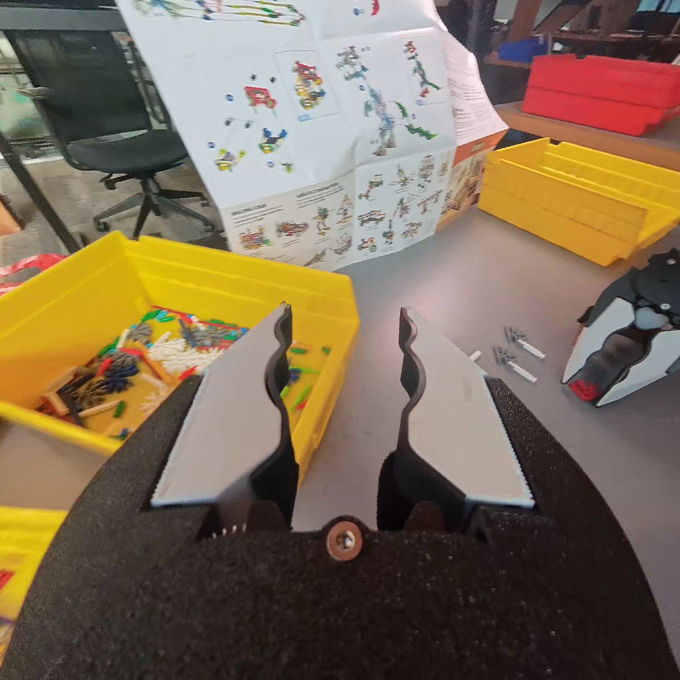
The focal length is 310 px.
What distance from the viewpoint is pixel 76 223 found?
2.032 meters

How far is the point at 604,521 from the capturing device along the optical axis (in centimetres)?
5.7

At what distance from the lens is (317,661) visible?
4.0 centimetres

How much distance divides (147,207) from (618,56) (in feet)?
16.958

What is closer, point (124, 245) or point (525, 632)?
point (525, 632)

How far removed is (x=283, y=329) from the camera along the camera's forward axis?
0.396 feet

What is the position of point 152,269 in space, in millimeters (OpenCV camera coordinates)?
(-226, -85, 387)

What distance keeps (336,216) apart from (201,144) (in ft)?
0.561

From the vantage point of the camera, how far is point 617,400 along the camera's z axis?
314mm

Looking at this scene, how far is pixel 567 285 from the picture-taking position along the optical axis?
47.2cm

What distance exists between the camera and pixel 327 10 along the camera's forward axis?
0.361 m

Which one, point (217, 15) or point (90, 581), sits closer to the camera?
point (90, 581)

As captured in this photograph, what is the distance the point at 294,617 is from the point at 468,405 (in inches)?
2.38

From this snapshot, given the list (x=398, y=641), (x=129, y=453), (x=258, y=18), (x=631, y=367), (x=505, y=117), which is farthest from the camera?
(x=505, y=117)

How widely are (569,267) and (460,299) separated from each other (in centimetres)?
22.2

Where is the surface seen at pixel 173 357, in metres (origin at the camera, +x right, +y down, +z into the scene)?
(-0.187, 0.020, 0.359)

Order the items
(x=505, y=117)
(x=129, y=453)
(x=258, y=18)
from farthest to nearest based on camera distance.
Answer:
(x=505, y=117), (x=258, y=18), (x=129, y=453)

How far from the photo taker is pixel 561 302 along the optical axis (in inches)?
17.47

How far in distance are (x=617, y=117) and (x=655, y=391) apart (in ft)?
2.121

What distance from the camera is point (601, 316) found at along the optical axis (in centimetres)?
32.0

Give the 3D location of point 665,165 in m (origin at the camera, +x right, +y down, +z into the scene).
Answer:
(0.632, -0.339, 0.590)

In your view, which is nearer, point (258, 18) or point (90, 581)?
point (90, 581)

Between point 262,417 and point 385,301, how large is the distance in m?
0.383
